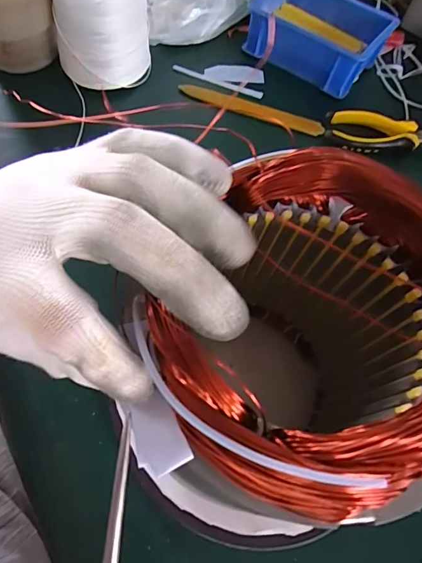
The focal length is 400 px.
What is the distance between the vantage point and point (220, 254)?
147mm

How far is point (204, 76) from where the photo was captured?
47.9cm

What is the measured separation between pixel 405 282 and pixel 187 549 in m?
0.207

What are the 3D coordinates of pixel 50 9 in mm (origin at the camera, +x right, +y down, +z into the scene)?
(-169, -284, 385)

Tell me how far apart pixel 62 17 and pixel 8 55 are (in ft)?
0.301

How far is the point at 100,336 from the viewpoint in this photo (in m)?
0.129

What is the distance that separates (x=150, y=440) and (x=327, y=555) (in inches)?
7.71

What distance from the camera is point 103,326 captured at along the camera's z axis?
0.430ft

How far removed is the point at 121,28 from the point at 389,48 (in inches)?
13.55

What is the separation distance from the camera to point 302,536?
0.857 ft

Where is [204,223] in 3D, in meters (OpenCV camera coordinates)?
(-0.004, -0.021, 0.144)

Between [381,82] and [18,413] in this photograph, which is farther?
[381,82]

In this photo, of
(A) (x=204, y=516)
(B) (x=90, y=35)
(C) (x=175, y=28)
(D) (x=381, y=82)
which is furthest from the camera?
(D) (x=381, y=82)

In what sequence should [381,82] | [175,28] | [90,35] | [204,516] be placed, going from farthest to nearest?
[381,82] → [175,28] → [90,35] → [204,516]

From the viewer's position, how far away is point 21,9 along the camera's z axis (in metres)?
0.369

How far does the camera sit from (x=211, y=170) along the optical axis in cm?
15.8

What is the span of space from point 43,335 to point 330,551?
0.250 meters

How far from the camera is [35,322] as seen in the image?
4.74 inches

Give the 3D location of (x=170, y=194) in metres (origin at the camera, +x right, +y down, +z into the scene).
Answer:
(-0.016, -0.032, 0.143)

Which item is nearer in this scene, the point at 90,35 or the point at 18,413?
the point at 18,413

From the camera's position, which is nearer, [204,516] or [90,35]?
[204,516]

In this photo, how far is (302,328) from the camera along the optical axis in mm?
301

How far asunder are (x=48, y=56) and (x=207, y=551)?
1.663ft
